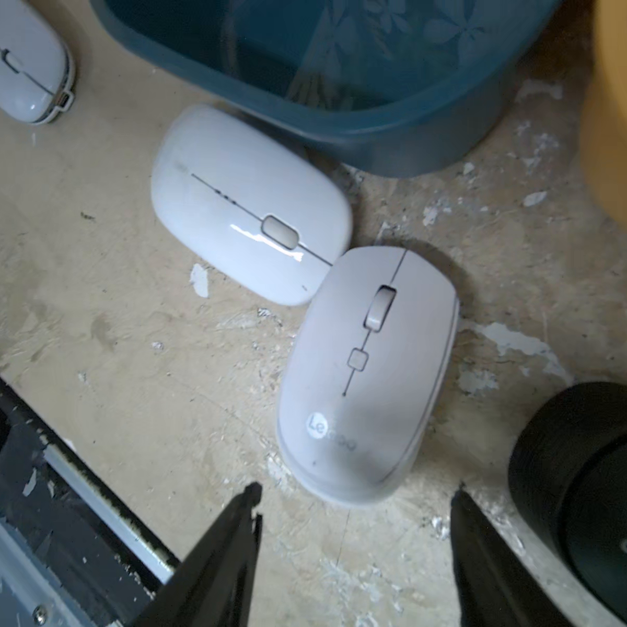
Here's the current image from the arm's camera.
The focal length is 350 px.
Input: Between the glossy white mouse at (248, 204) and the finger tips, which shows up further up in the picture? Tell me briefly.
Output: In the picture, the glossy white mouse at (248, 204) appears further up.
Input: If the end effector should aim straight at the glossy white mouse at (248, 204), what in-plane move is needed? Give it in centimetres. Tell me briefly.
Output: 4.1 cm to the left and 6.1 cm up, roughly.
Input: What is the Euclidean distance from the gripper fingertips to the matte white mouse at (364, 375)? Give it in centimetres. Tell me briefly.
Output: Looks like 4.3 cm.
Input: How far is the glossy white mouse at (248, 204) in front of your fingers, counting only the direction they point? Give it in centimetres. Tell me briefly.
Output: Around 8.4 cm forward.
